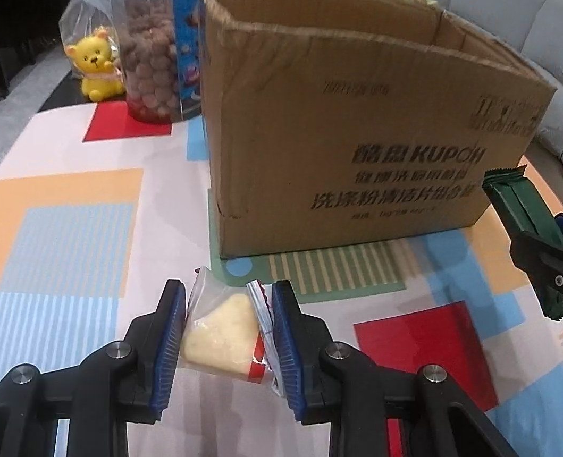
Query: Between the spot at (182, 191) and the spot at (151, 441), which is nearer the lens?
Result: Pretty sure it's the spot at (151, 441).
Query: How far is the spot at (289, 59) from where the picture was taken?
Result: Close to 4.5 inches.
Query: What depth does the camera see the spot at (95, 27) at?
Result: Estimated at 12.8 inches.
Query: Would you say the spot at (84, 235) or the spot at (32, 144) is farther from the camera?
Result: The spot at (32, 144) sits farther back.
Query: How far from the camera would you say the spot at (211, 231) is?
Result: Approximately 9.1 inches.
